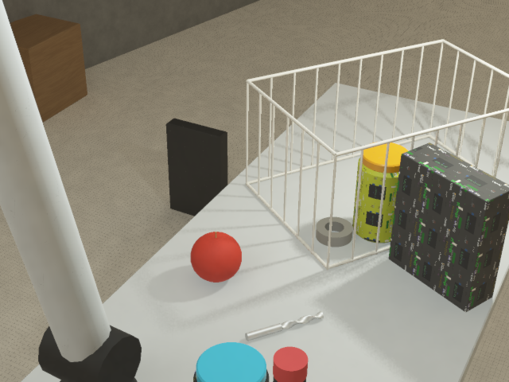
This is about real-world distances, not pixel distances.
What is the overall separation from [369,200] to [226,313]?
301mm

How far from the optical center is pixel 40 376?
110.3 centimetres

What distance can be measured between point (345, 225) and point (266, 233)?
0.134m

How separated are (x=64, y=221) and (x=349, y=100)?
1.094m

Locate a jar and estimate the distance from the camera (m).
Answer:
(374,192), 1.314 m

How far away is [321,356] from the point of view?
1142mm

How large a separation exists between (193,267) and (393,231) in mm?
318

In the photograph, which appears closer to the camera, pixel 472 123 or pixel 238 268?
pixel 238 268

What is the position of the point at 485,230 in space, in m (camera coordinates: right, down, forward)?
(0.322, 0.055, 1.150)

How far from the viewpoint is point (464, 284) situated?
1.206 meters

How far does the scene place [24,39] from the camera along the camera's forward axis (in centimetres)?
329.9

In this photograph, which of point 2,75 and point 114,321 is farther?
point 114,321

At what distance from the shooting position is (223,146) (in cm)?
265.4

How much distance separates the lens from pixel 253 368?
35.94 inches

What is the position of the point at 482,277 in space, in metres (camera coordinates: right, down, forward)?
(0.333, 0.126, 1.205)

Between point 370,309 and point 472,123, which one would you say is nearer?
point 370,309

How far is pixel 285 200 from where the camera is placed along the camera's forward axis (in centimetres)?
138.5

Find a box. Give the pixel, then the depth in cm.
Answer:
[449,225], 119.2 cm

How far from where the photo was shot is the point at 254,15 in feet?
14.756
